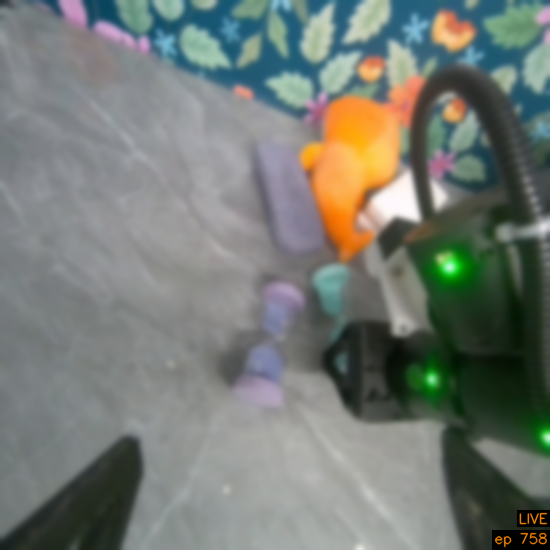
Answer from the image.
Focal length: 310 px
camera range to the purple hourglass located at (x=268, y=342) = 11.5 inches
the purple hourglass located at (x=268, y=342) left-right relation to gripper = left
